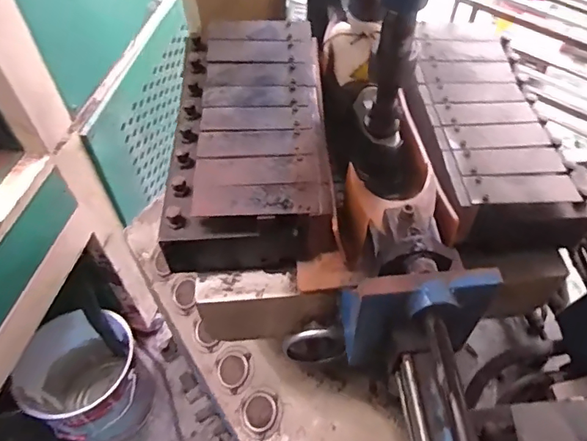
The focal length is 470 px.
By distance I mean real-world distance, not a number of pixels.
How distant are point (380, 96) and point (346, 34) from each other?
0.560ft

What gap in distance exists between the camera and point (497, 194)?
56.7 cm

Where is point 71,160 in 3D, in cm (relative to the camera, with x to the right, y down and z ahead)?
(-47.5, -13.2, 107.5)

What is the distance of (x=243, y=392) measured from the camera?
93.4 centimetres

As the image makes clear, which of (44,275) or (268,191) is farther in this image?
(44,275)

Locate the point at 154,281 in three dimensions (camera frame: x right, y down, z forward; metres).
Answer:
(-0.314, 0.139, 1.130)

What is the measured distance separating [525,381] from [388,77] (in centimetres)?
54.8

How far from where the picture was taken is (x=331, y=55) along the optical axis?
29.97 inches

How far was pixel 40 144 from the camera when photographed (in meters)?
0.980

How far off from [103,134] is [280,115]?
0.686 meters

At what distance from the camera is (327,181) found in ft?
1.953

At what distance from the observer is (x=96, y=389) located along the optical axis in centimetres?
168.9

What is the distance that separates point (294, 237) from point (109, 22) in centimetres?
98.2

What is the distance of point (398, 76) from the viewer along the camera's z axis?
0.567 metres

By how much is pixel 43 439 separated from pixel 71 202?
87.7 centimetres

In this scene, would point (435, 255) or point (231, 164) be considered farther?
point (231, 164)

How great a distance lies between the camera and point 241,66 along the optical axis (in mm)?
730

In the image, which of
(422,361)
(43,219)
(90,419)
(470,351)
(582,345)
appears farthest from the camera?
(90,419)

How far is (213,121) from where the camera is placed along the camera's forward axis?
66.7 centimetres

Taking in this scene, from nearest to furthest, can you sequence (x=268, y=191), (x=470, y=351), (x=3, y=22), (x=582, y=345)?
(x=268, y=191), (x=582, y=345), (x=3, y=22), (x=470, y=351)

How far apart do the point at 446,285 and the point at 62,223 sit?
912 mm

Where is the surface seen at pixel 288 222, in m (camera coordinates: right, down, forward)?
(-0.003, 0.002, 0.570)

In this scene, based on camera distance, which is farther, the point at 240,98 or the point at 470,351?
the point at 470,351
